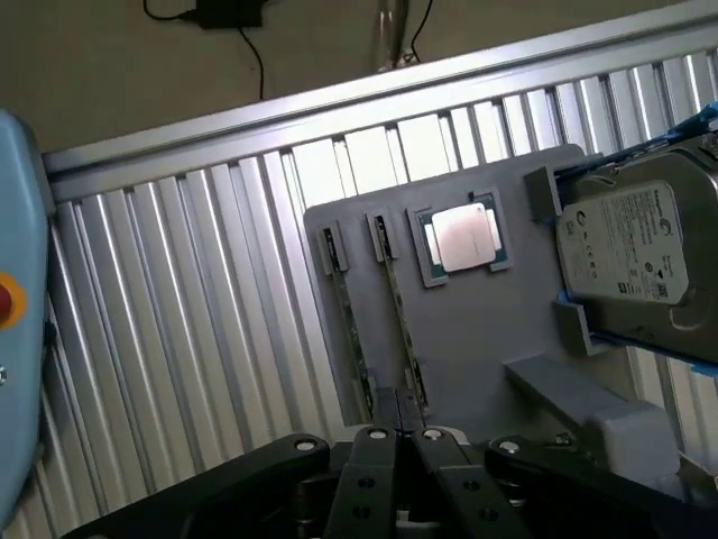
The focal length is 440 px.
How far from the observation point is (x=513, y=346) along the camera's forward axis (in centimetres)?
32.1

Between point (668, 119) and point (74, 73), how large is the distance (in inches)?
54.60

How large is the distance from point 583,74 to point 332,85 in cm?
18.7

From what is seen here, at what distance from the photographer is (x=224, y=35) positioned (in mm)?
1172

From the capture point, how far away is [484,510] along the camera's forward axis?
76mm

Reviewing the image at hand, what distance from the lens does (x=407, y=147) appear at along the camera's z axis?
32.5cm

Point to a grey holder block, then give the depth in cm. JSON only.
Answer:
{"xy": [471, 338], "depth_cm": 32.1}

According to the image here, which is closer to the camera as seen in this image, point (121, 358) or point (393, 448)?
point (393, 448)

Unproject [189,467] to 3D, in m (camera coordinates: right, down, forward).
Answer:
(-0.129, 0.147, 0.335)

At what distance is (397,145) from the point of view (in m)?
0.33

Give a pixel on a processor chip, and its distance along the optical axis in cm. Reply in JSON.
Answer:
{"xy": [462, 239], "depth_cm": 30.5}

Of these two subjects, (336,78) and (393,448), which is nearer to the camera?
(393,448)

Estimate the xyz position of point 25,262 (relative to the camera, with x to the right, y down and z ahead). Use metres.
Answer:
(-0.217, -0.008, 0.285)

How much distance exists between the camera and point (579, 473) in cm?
9.0

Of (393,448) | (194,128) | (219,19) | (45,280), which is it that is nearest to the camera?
(393,448)

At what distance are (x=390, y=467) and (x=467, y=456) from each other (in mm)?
21

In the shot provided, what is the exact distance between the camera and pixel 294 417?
0.33 meters

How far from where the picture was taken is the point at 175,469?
0.34 metres

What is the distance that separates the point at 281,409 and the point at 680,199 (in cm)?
28.0
